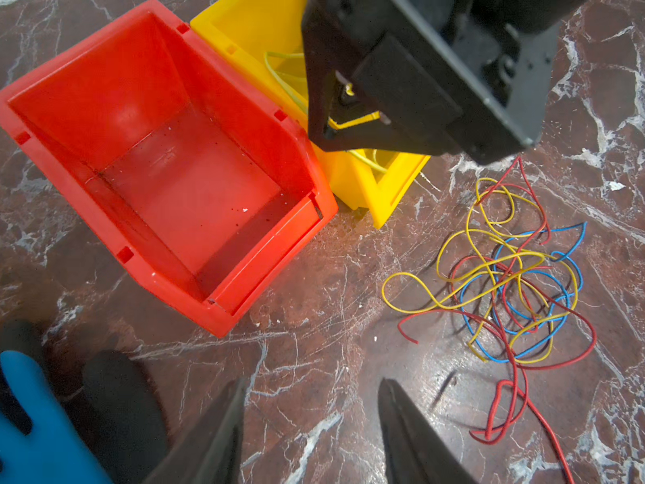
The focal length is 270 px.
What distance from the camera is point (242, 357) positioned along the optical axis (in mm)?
199

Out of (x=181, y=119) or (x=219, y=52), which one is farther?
(x=181, y=119)

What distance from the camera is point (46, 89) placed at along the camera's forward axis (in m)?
0.16

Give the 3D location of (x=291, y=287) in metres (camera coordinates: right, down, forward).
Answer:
(-0.026, 0.034, 0.217)

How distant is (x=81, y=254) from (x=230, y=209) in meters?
0.12

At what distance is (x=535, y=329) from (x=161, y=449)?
292 millimetres

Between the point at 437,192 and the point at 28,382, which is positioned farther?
the point at 437,192

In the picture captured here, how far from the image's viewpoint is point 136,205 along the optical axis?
21.6cm

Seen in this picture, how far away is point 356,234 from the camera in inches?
9.25

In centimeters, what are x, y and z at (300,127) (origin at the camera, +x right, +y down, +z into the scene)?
(-1.4, -6.6, 16.6)

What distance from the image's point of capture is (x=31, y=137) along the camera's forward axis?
142 mm

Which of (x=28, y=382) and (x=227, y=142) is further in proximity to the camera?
(x=227, y=142)

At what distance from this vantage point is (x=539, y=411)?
21.6 cm

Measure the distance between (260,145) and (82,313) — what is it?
0.580 feet

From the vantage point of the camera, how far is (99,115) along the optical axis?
191mm

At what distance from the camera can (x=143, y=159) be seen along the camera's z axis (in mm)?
226

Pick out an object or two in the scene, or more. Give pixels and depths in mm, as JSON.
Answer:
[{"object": "table", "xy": [302, 326], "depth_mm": 210}]

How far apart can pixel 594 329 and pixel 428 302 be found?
14.4cm
